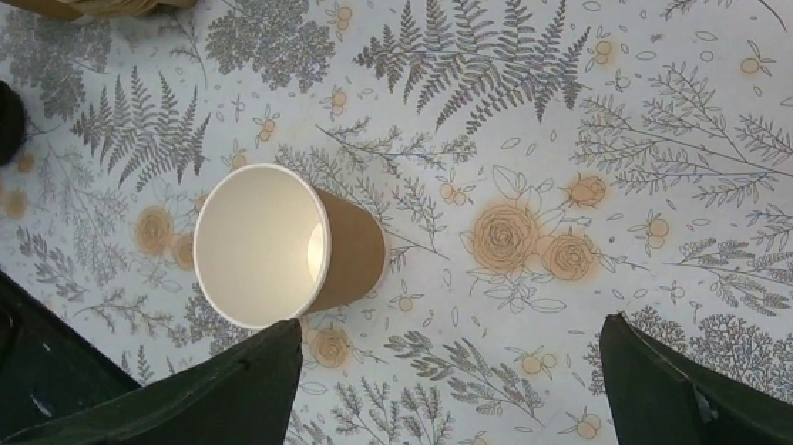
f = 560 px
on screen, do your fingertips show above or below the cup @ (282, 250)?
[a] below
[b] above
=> a
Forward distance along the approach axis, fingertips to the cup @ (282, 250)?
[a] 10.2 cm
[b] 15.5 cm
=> b
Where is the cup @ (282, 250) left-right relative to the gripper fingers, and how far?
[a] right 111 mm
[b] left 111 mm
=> b
